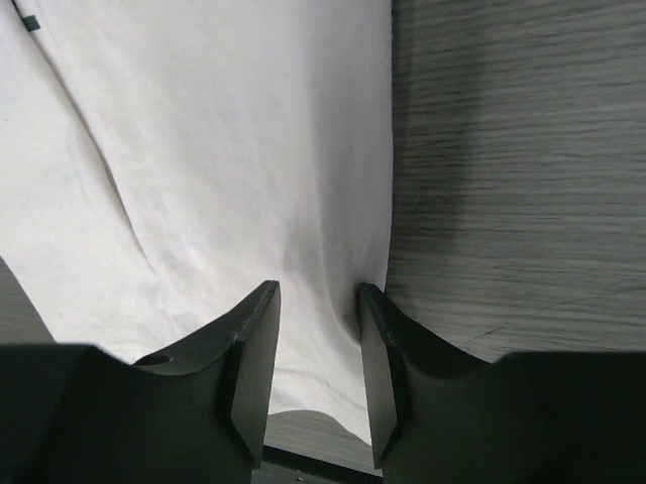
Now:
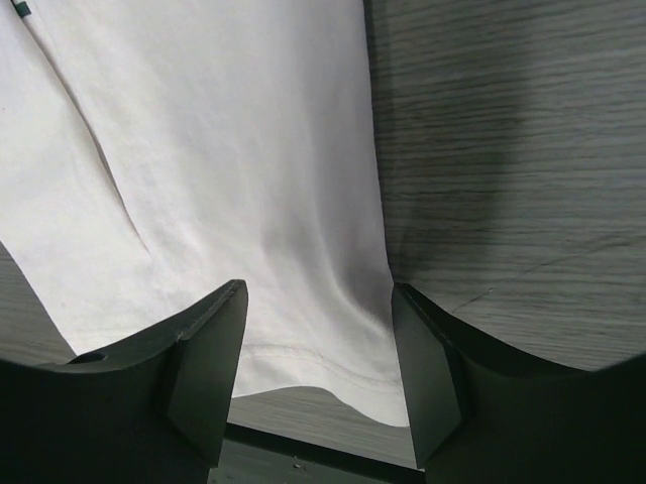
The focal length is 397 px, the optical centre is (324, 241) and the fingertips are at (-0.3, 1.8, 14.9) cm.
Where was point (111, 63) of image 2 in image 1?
[125, 87]
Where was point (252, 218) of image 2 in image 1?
[265, 249]
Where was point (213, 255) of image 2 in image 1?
[222, 281]
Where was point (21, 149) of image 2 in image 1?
[24, 161]
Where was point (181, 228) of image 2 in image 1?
[190, 253]
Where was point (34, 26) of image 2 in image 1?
[43, 42]
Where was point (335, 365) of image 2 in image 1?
[341, 396]
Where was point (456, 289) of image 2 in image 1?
[471, 322]
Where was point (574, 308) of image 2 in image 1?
[590, 345]
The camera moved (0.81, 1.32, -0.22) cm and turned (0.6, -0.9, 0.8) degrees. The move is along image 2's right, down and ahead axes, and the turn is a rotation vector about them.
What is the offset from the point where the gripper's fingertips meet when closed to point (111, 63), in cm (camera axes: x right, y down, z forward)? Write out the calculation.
Same point in image 1: (125, 87)
Lens distortion: small
Without the rotation = (125, 87) rotated by (-0.6, 0.9, -0.8) degrees = (131, 96)
Disparity in y = 96 − 63 = 33 px
Pixels from centre = 96 − 241 = -145 px
Depth = (focal length × move down − pixels from centre × move ahead) / disparity = (397 × 1.32 − (-145) × (-0.22)) / 33 = (524.04 − 31.9) / 33 = 492.14 / 33 = 14.9 cm
Right of the camera ≈ -8.1 cm
Down from the camera ≈ -6.8 cm
From the fingertips = (right, down, depth) − fingertips = (-8.1, -6.8, 14.9) − (-0.3, 1.8, 14.9) = (-7.8, -8.6, 0.0) cm
Between the fingers? no
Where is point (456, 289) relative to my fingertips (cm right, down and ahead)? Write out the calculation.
Same point in image 1: (471, 322)
Lens distortion: small
Without the rotation = (471, 322) rotated by (-0.6, 0.9, -0.8) degrees = (480, 325)
Disparity in y = 325 − 289 = 36 px
Pixels from centre = 325 − 241 = 84 px
Depth = (focal length × move down − pixels from centre × move ahead) / disparity = (397 × 1.32 − 84 × (-0.22)) / 36 = (524.04 − (-18.48)) / 36 = 542.52 / 36 = 15.1 cm
Right of the camera = (x − centre x) × depth / focal length = (456 − 324) × 15.1 / 397 = 5.0 cm
Down from the camera = (y − centre y) × depth / focal length = (289 − 241) × 15.1 / 397 = 1.8 cm
From the fingertips = (right, down, depth) − fingertips = (5.0, 1.8, 15.1) − (-0.3, 1.8, 14.9) = (5.3, 0.0, 0.2) cm
Between the fingers? no
